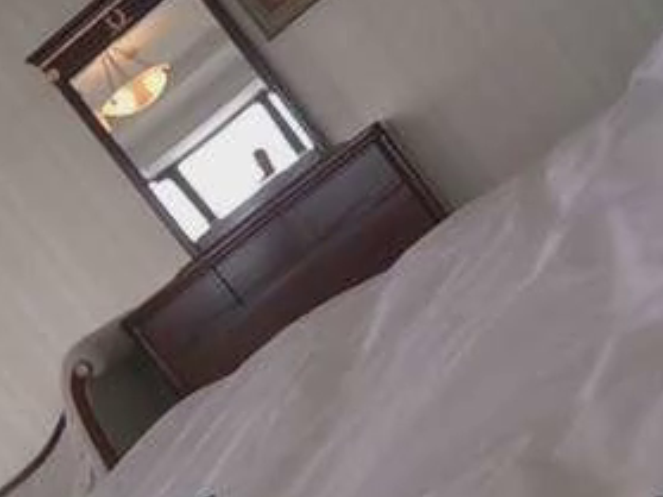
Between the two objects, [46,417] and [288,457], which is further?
[46,417]

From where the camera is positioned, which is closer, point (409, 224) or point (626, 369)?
point (626, 369)

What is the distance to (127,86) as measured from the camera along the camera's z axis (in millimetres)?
3673

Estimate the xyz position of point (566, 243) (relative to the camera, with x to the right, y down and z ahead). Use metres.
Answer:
(0.193, -0.003, 0.752)

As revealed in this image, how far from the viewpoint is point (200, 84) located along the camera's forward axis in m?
3.645

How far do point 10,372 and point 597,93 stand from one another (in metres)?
2.611

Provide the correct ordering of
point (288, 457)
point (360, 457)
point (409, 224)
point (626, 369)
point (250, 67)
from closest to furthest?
point (626, 369)
point (360, 457)
point (288, 457)
point (409, 224)
point (250, 67)

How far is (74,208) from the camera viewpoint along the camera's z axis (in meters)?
3.797

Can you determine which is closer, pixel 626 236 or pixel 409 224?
pixel 626 236

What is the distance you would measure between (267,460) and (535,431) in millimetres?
381

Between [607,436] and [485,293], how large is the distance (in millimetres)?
415

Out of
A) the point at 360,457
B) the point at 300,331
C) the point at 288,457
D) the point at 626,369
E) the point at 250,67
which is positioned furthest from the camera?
the point at 250,67

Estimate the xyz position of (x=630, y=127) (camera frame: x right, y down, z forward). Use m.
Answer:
(0.329, -0.132, 1.010)

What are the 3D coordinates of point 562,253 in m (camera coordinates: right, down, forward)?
(0.184, 0.004, 0.731)

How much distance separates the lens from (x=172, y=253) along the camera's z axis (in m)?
3.776

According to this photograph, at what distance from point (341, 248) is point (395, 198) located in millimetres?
254

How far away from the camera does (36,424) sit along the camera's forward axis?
3.944 meters

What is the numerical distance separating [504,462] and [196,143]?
3300mm

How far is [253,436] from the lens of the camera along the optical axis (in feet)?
3.143

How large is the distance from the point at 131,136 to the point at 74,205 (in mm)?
373

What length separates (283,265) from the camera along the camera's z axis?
10.640ft

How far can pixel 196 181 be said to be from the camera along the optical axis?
3696mm

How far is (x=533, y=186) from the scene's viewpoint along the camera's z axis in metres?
1.254
